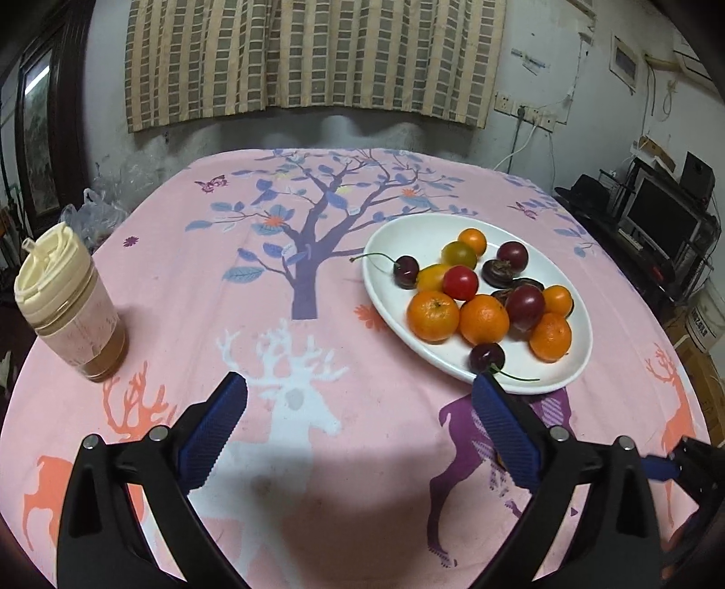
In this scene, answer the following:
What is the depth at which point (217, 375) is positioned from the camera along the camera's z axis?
0.613 ft

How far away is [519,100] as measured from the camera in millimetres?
802

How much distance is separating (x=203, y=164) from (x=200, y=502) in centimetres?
60.9

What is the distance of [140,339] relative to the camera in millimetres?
195

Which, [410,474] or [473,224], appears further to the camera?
[473,224]

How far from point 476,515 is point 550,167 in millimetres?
1422

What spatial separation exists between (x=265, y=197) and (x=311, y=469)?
1.225 ft

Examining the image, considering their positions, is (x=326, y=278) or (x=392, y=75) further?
(x=392, y=75)

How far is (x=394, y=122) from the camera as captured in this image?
90.2 cm

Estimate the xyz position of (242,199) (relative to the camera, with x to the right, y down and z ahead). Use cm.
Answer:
(-17.9, -15.2, 38.4)

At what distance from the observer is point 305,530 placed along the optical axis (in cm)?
11.9

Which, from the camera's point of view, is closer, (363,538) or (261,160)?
(363,538)

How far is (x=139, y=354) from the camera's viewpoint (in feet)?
0.605

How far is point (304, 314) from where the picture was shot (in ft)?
0.788

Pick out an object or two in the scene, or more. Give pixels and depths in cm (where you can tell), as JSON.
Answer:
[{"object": "plate", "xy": [414, 235], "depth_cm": 31.9}, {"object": "monitor", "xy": [662, 222]}, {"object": "lidded jar", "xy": [68, 304]}, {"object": "red tomato", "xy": [460, 282], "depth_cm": 20.8}]

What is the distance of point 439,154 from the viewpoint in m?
0.996

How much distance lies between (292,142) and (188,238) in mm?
812

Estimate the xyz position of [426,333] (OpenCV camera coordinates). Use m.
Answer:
(0.052, 0.027, 0.208)
